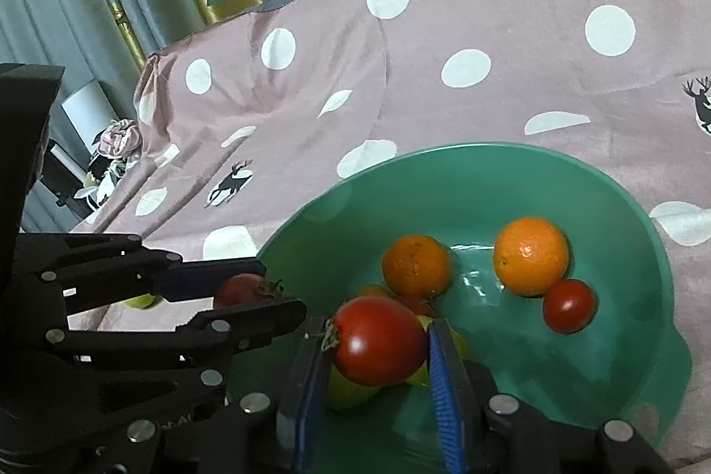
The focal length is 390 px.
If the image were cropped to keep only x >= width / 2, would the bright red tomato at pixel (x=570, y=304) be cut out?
No.
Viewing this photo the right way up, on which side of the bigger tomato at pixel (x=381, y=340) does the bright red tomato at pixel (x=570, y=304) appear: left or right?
Right.
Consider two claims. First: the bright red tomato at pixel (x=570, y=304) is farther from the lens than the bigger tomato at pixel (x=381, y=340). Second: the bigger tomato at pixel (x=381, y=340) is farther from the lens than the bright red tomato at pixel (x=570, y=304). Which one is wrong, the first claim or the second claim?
The second claim.
